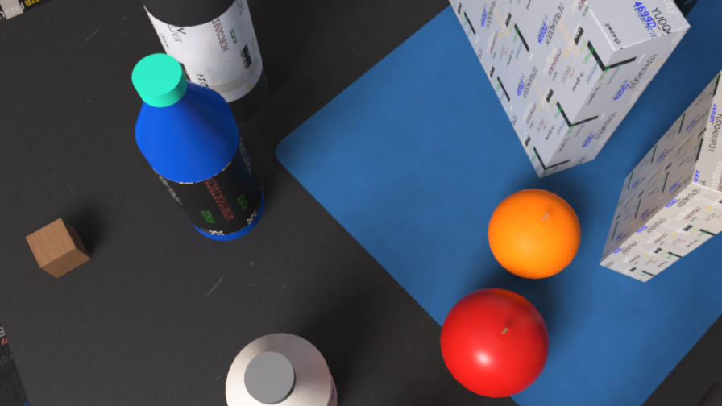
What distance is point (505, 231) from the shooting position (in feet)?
1.710

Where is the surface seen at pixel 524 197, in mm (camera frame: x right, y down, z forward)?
(131, -4, 527)

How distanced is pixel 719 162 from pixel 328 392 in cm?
28.7

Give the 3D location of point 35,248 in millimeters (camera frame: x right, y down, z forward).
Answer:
(-270, 38, 548)

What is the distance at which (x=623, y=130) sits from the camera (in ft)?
2.026

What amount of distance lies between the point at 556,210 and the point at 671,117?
0.640ft

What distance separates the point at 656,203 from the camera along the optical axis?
0.466m

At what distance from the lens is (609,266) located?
0.563 m

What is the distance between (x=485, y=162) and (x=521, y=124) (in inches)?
1.84

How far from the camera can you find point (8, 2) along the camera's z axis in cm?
174.8

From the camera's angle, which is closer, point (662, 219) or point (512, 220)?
point (662, 219)

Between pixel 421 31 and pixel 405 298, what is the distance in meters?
0.272

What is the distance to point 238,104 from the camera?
59.8 centimetres

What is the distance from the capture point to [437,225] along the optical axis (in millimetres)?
584

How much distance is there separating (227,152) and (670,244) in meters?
0.328

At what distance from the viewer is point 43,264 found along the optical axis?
543 millimetres

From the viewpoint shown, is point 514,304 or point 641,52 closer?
point 641,52

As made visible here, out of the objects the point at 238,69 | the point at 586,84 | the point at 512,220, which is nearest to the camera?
the point at 586,84

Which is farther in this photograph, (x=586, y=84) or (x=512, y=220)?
(x=512, y=220)

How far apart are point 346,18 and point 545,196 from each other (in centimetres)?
28.4

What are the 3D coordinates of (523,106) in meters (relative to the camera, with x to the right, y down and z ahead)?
(0.143, -0.085, 0.582)

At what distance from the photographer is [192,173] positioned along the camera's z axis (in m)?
0.452

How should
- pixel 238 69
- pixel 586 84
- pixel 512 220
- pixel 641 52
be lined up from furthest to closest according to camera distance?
pixel 238 69 → pixel 512 220 → pixel 586 84 → pixel 641 52
